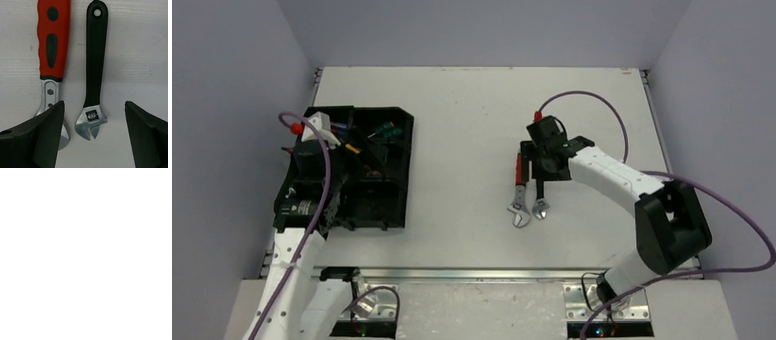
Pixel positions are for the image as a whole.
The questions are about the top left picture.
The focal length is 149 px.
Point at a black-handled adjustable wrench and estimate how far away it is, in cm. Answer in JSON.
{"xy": [95, 47], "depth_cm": 17.8}
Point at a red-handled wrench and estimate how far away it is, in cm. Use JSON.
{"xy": [53, 35], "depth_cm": 16.5}
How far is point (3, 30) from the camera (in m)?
0.176
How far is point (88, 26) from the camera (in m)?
0.170
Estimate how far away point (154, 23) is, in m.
0.173
